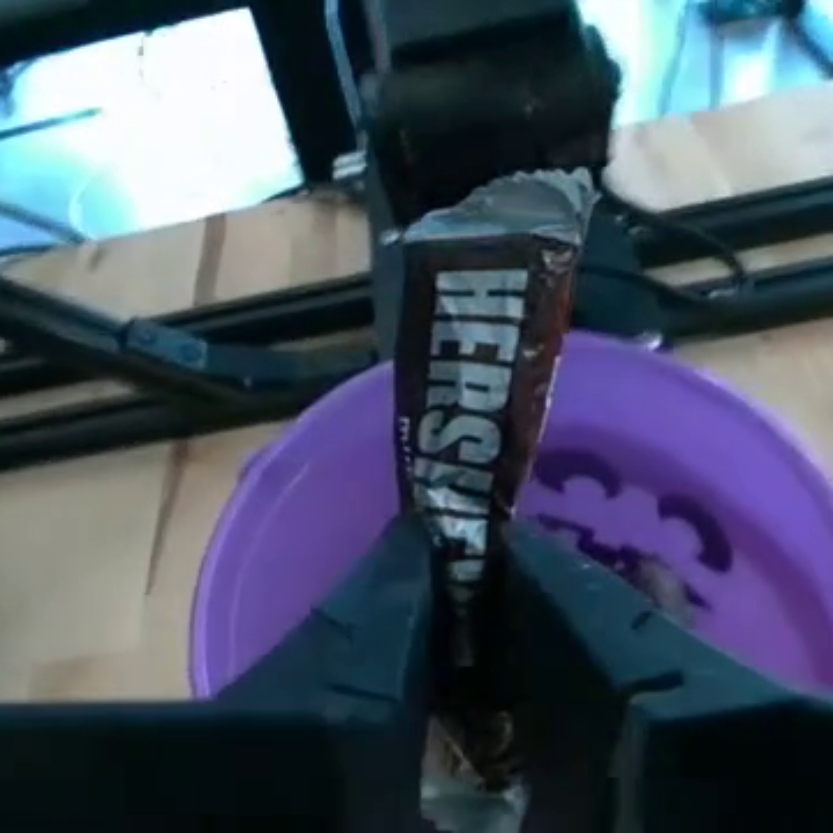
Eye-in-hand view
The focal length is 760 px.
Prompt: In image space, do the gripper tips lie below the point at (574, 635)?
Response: No.

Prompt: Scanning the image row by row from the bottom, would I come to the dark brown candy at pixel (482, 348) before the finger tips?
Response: No.

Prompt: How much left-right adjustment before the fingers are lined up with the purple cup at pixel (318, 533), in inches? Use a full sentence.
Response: The off-center distance of the purple cup at pixel (318, 533) from the gripper centerline is 1.3in to the left.

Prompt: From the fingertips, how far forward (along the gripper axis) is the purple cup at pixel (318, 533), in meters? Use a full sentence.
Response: Looking down the gripper's axis, the fingertips are behind the purple cup at pixel (318, 533) by 0.089m.

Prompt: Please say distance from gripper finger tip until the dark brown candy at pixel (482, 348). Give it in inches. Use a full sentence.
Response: The distance separating the dark brown candy at pixel (482, 348) from the fingertips is 1.2in.

